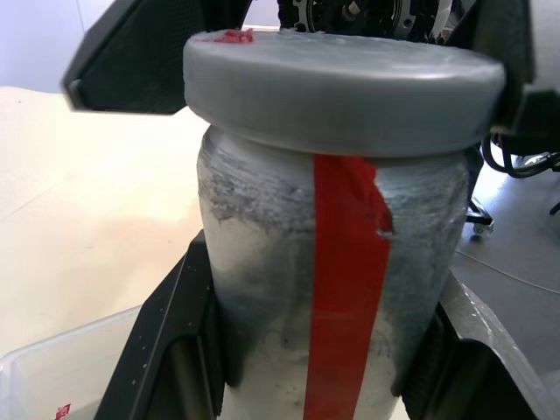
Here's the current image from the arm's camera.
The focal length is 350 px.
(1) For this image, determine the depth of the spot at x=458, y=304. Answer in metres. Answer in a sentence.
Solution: In this image, the depth of the spot at x=458, y=304 is roughly 0.063 metres.
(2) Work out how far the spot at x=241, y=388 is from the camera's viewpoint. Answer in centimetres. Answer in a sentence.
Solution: The spot at x=241, y=388 has a depth from the camera of 7.0 centimetres.
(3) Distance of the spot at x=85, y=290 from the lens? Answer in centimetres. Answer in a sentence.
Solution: Relative to the camera, the spot at x=85, y=290 sits at a depth of 25.3 centimetres.
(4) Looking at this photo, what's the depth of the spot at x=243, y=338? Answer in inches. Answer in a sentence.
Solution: The distance from the camera to the spot at x=243, y=338 is 2.5 inches.
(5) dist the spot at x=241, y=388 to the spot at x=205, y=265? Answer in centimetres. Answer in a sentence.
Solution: The 3D distance between the spot at x=241, y=388 and the spot at x=205, y=265 comes to 2.6 centimetres.
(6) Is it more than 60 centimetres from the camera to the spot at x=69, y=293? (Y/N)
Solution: N
